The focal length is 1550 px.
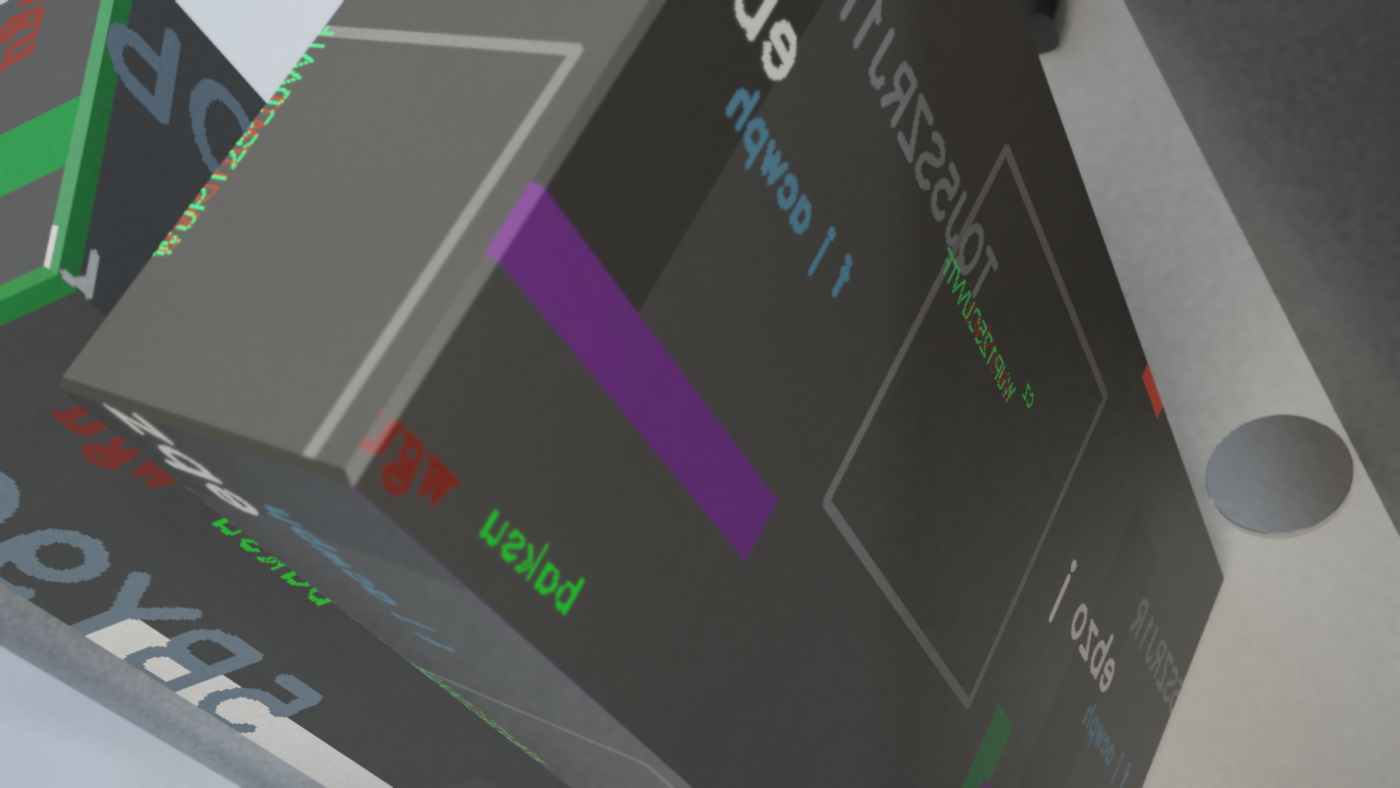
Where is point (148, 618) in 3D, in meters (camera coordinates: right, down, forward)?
(-0.060, 0.024, 0.168)

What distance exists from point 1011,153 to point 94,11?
96mm

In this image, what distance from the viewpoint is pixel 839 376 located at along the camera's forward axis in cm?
15.2

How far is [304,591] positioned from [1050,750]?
107 mm

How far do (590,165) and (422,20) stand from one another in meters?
0.026

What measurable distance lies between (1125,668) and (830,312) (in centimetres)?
11.0

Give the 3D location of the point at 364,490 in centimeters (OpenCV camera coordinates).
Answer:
(-2.3, 0.7, 10.5)

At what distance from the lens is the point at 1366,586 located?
254 millimetres

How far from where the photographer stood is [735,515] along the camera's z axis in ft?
0.466

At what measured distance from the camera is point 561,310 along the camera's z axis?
11.8 centimetres

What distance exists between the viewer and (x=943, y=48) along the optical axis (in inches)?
6.14

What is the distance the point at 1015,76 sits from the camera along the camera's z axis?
16.9 centimetres

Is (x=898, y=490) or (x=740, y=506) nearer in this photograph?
(x=740, y=506)

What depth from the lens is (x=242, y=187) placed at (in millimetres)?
130

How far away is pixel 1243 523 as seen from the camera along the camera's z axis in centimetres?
26.7

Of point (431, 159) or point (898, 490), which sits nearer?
point (431, 159)

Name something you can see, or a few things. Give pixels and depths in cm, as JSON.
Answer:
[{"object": "coin", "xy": [1280, 476], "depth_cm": 26.9}]
